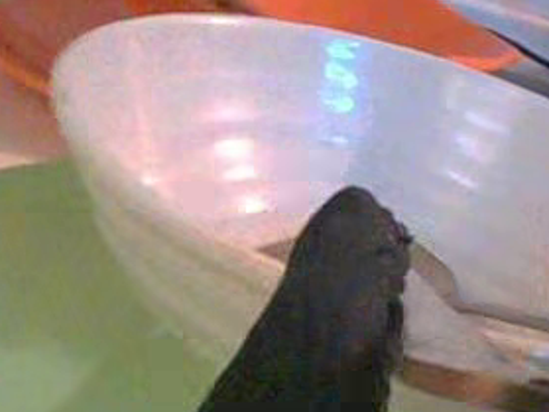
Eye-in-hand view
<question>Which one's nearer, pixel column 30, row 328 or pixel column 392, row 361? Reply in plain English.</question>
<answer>Looks like pixel column 392, row 361.</answer>
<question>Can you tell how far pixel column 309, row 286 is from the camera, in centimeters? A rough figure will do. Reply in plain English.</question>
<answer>Roughly 8 centimeters from the viewpoint.</answer>
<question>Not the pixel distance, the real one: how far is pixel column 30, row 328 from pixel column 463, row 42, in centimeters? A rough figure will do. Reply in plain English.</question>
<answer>About 29 centimeters, straight-line.</answer>
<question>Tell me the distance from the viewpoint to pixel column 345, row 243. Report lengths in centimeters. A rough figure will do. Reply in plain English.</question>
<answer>Pixel column 345, row 243 sits about 9 centimeters away.</answer>
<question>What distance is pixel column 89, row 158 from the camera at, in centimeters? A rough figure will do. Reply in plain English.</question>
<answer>Roughly 15 centimeters from the viewpoint.</answer>
